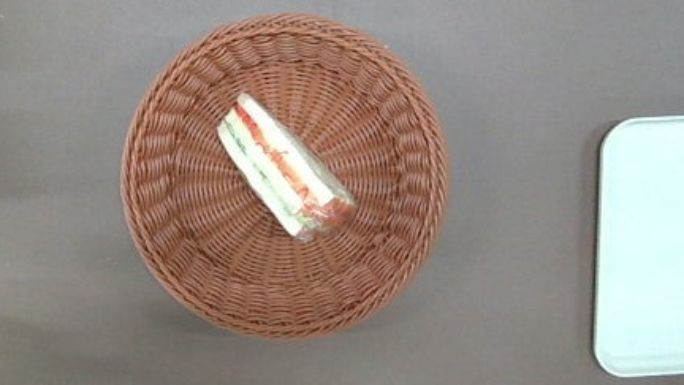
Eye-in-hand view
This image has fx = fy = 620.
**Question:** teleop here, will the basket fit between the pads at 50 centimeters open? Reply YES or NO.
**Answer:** YES

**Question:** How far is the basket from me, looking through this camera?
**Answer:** Close to 60.7 centimeters.

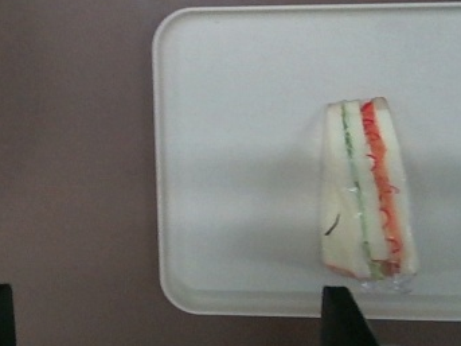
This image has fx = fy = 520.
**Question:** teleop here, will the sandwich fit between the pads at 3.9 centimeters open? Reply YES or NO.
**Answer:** NO

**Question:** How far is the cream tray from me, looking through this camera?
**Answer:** Close to 44.5 centimeters.

